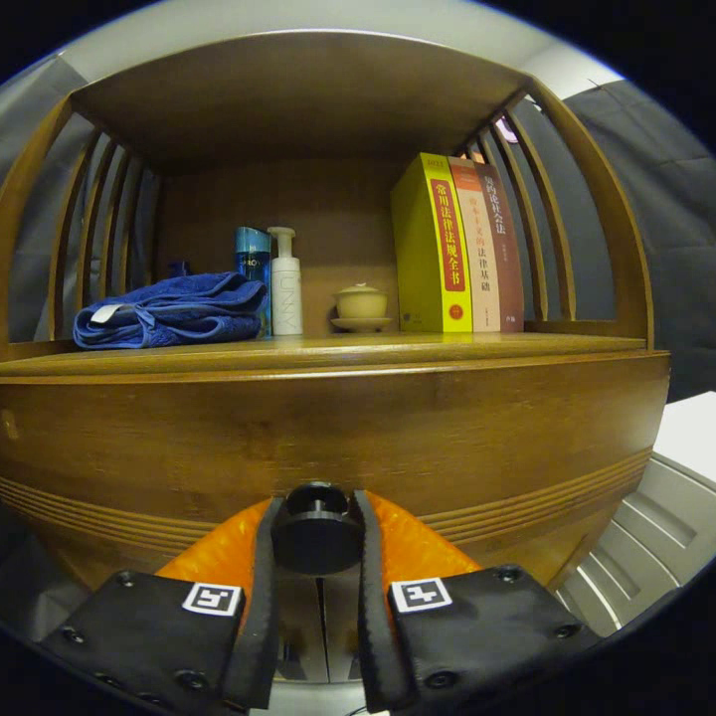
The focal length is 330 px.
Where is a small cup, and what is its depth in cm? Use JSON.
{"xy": [361, 301], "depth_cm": 43.8}
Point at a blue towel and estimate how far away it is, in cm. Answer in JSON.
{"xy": [193, 309], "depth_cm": 25.6}
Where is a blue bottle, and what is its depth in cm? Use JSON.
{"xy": [251, 240], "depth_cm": 42.4}
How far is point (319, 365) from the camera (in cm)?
17.2
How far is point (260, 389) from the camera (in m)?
0.164
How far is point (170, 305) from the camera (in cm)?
26.6
